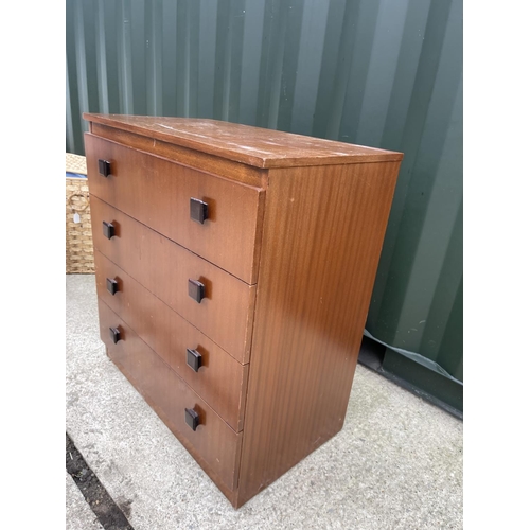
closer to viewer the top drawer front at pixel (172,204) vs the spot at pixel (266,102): The top drawer front at pixel (172,204)
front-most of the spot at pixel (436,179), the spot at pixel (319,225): The spot at pixel (319,225)
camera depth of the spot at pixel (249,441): 1.39 meters
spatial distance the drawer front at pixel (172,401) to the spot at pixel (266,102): 1.09 meters
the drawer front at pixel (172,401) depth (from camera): 1.59 meters
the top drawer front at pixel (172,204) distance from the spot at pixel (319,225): 0.35 meters
